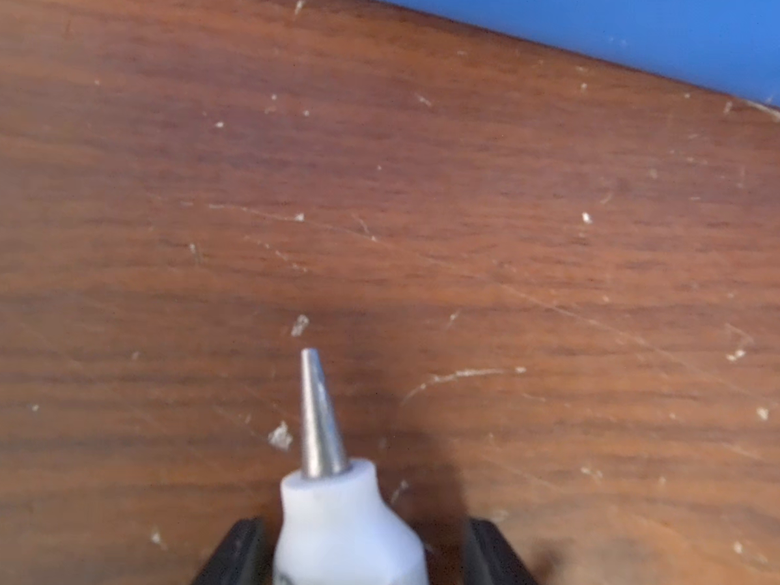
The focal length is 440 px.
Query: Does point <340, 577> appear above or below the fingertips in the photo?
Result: Point <340, 577> appears below the fingertips in the photo.
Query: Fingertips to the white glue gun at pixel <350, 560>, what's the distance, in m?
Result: That's about 0.019 metres.
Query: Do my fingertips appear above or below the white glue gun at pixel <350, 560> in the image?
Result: In the image, the fingertips are above the white glue gun at pixel <350, 560>.
